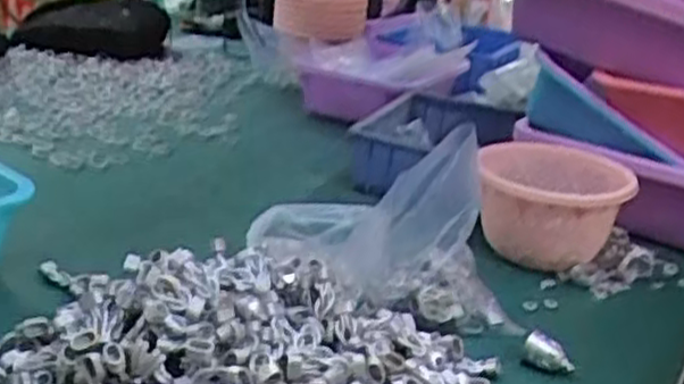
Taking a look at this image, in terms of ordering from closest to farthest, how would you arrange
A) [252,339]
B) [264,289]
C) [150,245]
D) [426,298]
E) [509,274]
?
[252,339] → [264,289] → [426,298] → [509,274] → [150,245]

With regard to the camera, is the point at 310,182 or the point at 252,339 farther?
the point at 310,182

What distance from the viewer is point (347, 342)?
538 mm

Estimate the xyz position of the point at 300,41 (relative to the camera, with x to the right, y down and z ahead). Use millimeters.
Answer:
(-53, -193, 1070)

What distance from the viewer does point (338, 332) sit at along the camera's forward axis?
54.5 cm

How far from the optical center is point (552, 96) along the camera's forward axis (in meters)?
0.841

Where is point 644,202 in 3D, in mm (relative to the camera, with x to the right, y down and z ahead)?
(283, 10, 788)

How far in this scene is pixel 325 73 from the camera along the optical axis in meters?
1.066

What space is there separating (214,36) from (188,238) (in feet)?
1.903

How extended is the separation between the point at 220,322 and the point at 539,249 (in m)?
0.346

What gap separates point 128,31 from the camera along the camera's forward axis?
1.147 m

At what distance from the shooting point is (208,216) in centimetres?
83.4

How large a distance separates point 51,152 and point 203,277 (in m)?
0.476

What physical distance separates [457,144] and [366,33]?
0.579 metres

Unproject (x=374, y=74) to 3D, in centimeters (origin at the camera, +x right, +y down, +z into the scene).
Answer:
(4.0, -14.5, 103.1)

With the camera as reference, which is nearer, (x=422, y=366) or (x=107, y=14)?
(x=422, y=366)

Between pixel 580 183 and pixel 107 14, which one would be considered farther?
pixel 107 14

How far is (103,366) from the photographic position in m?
0.458

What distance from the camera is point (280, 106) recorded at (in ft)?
3.571

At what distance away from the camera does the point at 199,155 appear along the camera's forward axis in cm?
92.7

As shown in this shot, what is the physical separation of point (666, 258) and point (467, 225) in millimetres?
273

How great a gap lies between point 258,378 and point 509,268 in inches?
13.60

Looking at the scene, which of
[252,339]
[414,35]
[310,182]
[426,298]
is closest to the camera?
[252,339]
